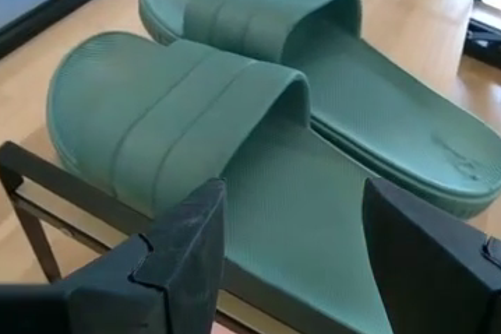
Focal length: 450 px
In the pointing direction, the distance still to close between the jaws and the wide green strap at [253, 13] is 7.1 inches.
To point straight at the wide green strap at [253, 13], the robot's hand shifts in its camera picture up.
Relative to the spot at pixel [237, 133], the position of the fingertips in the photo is lower.
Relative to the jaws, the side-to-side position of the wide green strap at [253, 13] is 0.2 inches to the left.
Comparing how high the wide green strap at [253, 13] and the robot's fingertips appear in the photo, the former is higher.
